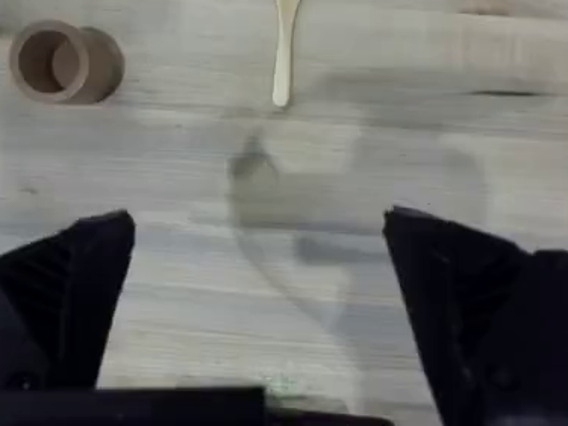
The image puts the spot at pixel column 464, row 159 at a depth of 44.5 centimeters.
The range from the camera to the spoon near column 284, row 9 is 42.1 centimeters.
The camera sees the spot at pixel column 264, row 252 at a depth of 45.8 centimeters.
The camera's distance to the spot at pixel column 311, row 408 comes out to 48.2 centimeters.
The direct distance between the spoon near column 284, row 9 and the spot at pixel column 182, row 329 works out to 27.4 centimeters.
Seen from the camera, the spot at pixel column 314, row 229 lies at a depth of 45.5 centimeters.
